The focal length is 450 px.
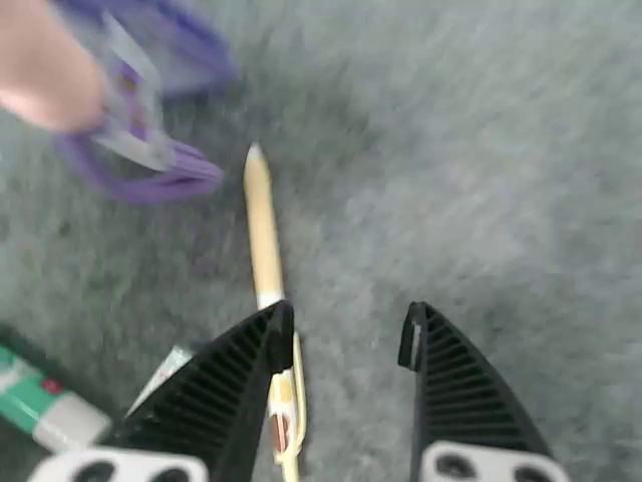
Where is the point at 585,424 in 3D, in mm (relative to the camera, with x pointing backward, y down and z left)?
(-189, 76, -106)

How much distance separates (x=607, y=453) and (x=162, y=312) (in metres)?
0.20

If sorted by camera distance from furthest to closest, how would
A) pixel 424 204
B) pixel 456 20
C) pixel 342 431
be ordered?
pixel 456 20, pixel 424 204, pixel 342 431

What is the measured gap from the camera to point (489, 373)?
0.10 metres

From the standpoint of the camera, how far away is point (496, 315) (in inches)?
7.84

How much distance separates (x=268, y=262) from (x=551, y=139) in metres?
0.15

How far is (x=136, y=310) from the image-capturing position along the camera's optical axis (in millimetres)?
199

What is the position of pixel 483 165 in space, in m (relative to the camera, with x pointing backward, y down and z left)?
(-0.217, -0.037, -0.073)

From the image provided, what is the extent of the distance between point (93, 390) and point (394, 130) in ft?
0.58

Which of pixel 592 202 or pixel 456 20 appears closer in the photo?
pixel 592 202

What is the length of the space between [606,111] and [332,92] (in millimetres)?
135

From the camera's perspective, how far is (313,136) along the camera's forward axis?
0.22m

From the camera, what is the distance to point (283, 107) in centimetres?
22.4

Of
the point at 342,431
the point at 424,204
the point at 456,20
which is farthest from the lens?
the point at 456,20

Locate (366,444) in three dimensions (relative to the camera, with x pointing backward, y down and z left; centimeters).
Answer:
(-18.7, 8.4, -1.5)

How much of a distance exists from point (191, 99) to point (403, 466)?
0.19 metres

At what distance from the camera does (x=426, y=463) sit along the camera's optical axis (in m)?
0.07

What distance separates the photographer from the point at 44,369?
0.634ft

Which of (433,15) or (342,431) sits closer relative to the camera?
(342,431)

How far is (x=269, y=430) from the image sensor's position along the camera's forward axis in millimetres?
189

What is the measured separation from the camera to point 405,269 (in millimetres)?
204

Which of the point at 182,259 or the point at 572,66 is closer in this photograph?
the point at 182,259
